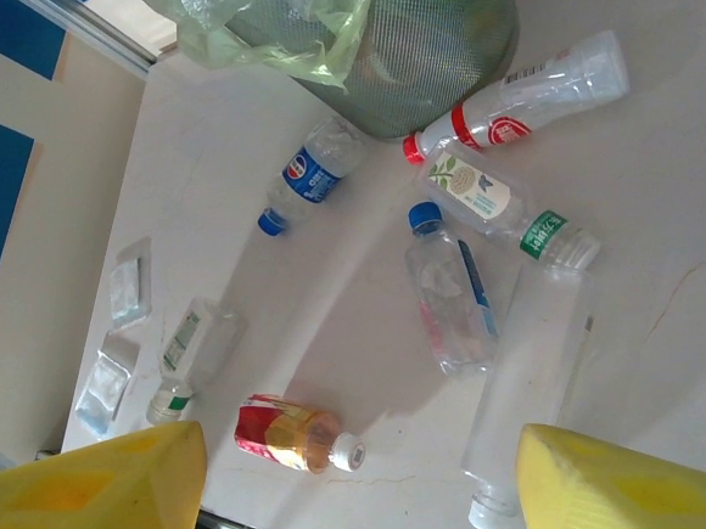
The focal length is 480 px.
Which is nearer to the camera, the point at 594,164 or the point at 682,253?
the point at 682,253

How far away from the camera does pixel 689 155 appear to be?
0.374 meters

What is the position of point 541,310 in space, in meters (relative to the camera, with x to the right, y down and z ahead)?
(0.139, 0.034, 0.352)

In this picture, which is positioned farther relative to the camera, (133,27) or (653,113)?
(133,27)

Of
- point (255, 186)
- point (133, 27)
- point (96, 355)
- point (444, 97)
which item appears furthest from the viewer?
point (133, 27)

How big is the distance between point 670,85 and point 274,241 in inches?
16.98

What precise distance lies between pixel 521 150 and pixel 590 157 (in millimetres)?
62

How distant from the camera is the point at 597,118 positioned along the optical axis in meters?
0.421

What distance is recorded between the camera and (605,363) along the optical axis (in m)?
0.367

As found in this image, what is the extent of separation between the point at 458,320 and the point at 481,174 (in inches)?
4.88

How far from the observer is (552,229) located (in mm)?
377

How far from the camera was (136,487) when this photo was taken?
67 mm

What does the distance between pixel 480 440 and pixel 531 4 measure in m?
0.428

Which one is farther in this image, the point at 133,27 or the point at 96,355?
the point at 133,27

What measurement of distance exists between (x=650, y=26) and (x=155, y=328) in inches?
26.63

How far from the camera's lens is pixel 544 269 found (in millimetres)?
371

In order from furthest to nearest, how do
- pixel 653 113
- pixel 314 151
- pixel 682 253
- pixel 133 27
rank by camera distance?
pixel 133 27
pixel 314 151
pixel 653 113
pixel 682 253

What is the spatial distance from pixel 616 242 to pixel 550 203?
6.5cm

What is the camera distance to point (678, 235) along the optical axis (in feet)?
1.194

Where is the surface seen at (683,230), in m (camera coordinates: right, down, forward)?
(0.253, -0.026, 0.363)

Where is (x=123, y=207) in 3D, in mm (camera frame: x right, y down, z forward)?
(-394, -98, 820)

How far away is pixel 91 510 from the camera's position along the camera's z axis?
61mm

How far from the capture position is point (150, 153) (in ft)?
2.687
